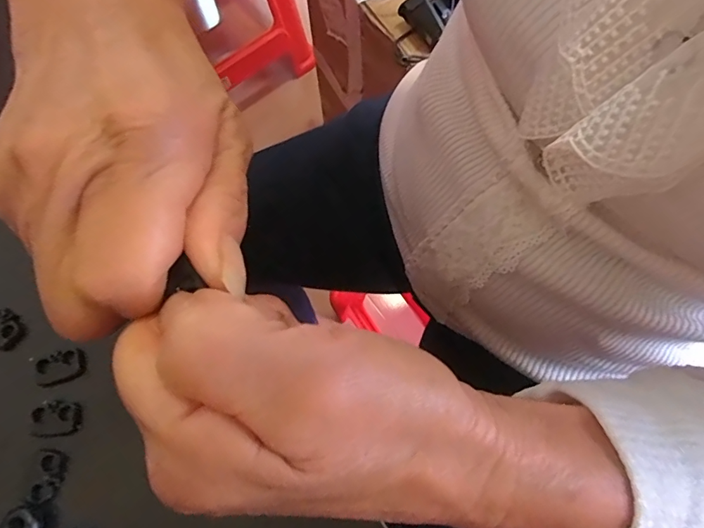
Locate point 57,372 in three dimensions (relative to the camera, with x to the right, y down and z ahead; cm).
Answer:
(-11.8, 4.4, 17.8)

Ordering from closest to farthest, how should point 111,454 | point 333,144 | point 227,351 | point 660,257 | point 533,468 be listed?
1. point 227,351
2. point 533,468
3. point 111,454
4. point 660,257
5. point 333,144

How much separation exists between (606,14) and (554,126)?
0.049 meters

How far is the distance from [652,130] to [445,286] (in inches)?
6.47

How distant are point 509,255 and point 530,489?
15.9 cm

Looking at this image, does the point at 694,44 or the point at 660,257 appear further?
the point at 660,257

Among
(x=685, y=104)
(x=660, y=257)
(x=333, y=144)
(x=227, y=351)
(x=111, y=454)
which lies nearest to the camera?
(x=227, y=351)

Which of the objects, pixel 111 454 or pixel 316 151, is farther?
pixel 316 151

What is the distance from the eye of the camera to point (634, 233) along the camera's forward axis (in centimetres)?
23.2

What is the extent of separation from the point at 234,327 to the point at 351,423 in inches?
1.29

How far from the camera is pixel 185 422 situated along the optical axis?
9.6 centimetres

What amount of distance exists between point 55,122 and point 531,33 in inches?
7.35

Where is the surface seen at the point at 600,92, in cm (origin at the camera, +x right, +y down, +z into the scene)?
(9.1, -6.3, 16.3)

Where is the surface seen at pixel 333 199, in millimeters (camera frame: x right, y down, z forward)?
(-19, -67, 463)

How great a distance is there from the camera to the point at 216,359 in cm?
9.3

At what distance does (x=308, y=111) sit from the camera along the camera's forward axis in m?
1.119

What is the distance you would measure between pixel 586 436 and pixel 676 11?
0.453ft

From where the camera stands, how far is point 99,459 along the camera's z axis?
172mm

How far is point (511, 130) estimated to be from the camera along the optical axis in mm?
231

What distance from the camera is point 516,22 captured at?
20.0 cm

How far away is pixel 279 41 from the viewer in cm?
102.9

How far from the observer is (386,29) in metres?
0.578

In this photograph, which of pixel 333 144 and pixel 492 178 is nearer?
pixel 492 178
